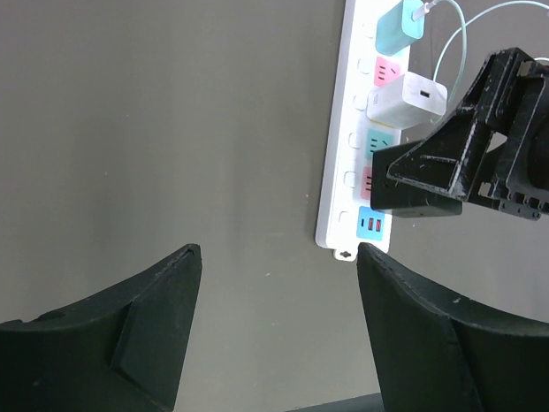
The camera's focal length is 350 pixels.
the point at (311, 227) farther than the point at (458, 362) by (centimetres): 31
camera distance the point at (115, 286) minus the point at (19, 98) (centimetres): -19
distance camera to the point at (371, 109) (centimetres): 36
